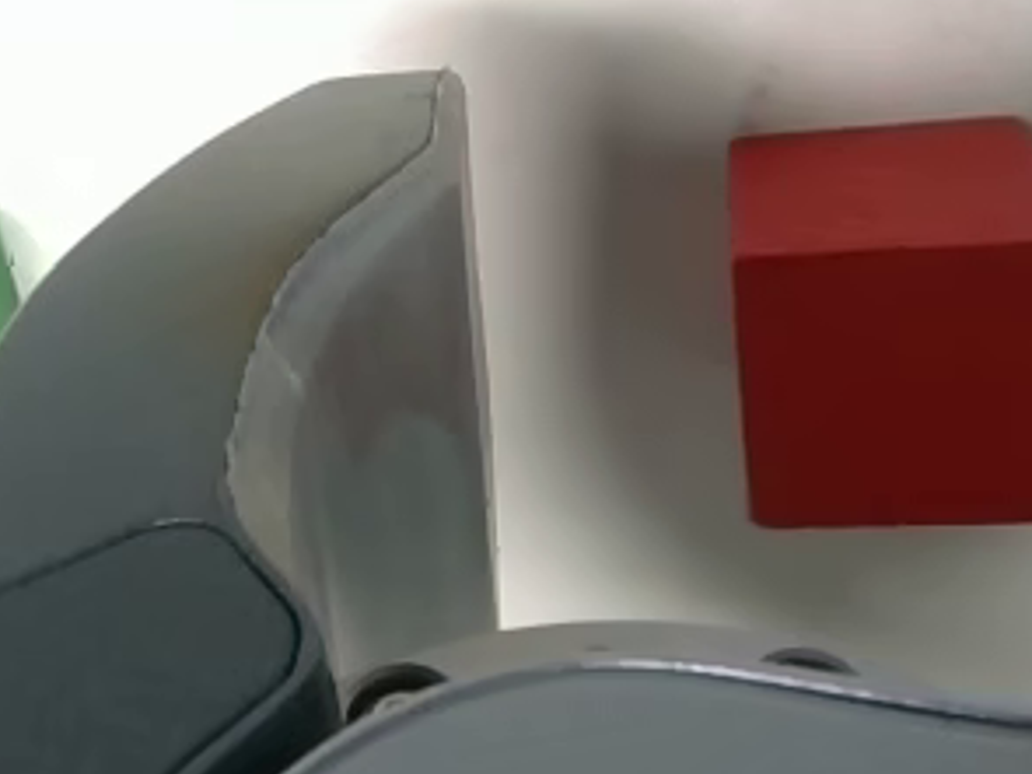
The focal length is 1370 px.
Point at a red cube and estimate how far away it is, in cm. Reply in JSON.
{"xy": [904, 320], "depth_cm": 16.1}
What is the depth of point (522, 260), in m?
0.211
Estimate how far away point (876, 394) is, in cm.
16.5
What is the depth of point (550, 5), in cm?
19.2
